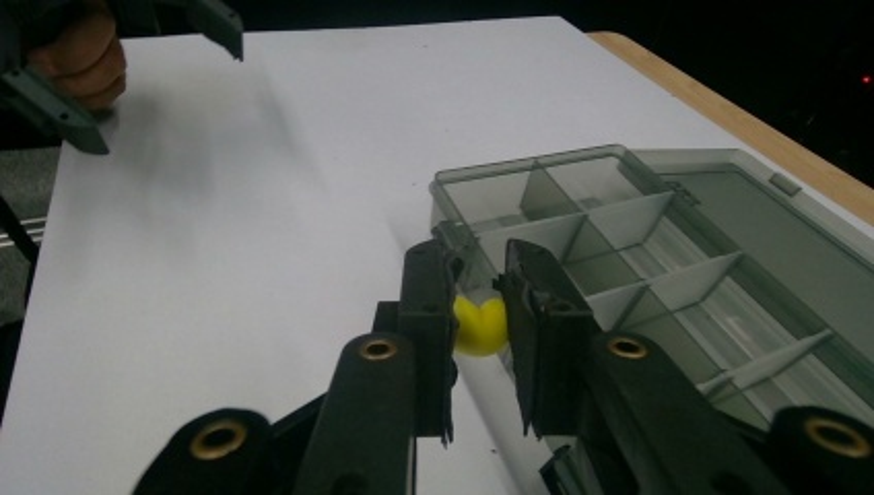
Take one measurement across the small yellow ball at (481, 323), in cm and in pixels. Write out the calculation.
Physical size ≈ 1.1 cm
Edge pixels: (481, 304), (481, 355)
Size in the image = 355 - 304 = 51 px
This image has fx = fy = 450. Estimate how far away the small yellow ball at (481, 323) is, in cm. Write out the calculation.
Distance = focal length · physical size / size in the image = 450 · 1.1 / 51 = 9.7 cm
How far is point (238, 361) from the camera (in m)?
0.20
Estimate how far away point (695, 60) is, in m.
1.33
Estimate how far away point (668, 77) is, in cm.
50.9
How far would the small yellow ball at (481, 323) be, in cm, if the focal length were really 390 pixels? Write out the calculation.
Distance = focal length · physical size / size in the image = 390 · 1.1 / 51 = 8.4 cm
